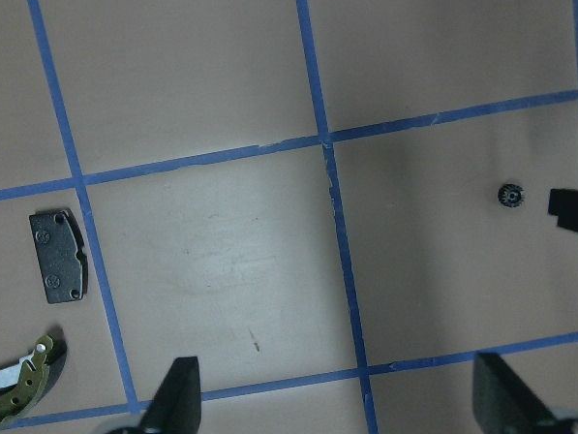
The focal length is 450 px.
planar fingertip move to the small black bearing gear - Right 0.19 metres, up 0.04 metres.
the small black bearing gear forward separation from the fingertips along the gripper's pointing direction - 0.27 metres.
